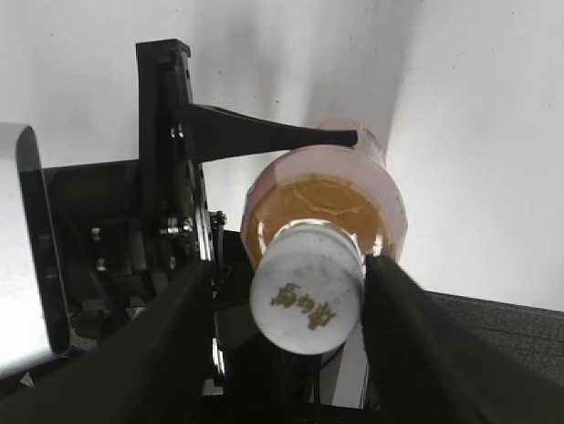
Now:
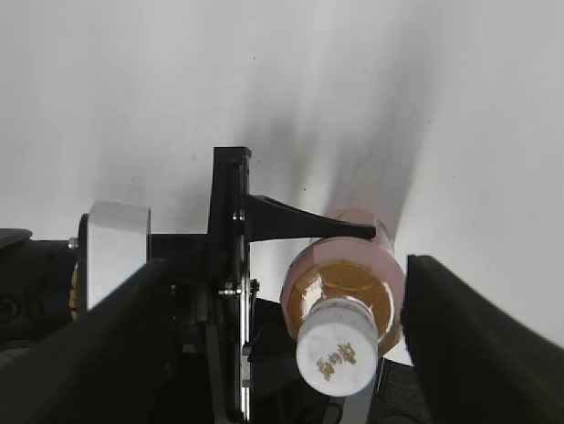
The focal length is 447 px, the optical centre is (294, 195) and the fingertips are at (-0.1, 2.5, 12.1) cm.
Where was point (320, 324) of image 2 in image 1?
[282, 259]
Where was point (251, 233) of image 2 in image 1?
[195, 153]
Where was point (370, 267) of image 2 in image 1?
[349, 180]
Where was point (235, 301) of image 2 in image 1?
[186, 239]
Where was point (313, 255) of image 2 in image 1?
[275, 173]
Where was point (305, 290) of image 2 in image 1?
[265, 217]
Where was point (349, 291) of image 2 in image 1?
[324, 213]
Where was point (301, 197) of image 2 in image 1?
[274, 111]
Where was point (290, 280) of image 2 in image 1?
[249, 207]
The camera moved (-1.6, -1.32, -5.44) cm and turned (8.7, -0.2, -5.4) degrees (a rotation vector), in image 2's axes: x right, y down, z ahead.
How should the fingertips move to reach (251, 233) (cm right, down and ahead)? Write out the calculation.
Match in image 1: (195, 153)
Lens distortion: small
Without the rotation = (195, 153) rotated by (-8.7, 0.2, 5.4) degrees = (198, 212)
Shift in x = 198 - 251 = -53 px
Pixels from centre = 198 - 294 = -96 px
Depth = (focal length × move right - pixels from centre × move ahead) / shift = (447 × (-1.6) - (-96) × (-5.44)) / (-53) = (-715.2 - 522.24) / (-53) = -1237.44 / (-53) = 23.3 cm
Right of the camera = (x - centre x) × depth / focal length = (251 - 294) × 23.3 / 447 = -2.2 cm
Down from the camera = (y - centre y) × depth / focal length = (233 - 195) × 23.3 / 447 = 2.0 cm
Offset = (right, down, depth) - fingertips = (-2.2, 2.0, 23.3) - (-0.1, 2.5, 12.1) = (-2.1, -0.5, 11.2) cm
Would closing now pinch that exact spot? no
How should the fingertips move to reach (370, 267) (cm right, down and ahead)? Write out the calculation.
Match in image 1: (349, 180)
Lens distortion: small
Without the rotation = (349, 180) rotated by (-8.7, 0.2, 5.4) degrees = (349, 253)
Shift in x = 349 - 370 = -21 px
Pixels from centre = 349 - 294 = 55 px
Depth = (focal length × move right - pixels from centre × move ahead) / shift = (447 × (-1.6) - 55 × (-5.44)) / (-21) = (-715.2 - (-299.2)) / (-21) = -416 / (-21) = 19.8 cm
Right of the camera = (x - centre x) × depth / focal length = (370 - 294) × 19.8 / 447 = 3.4 cm
Down from the camera = (y - centre y) × depth / focal length = (267 - 195) × 19.8 / 447 = 3.2 cm
Offset = (right, down, depth) - fingertips = (3.4, 3.2, 19.8) - (-0.1, 2.5, 12.1) = (3.5, 0.7, 7.7) cm
Would closing now pinch that exact spot? no
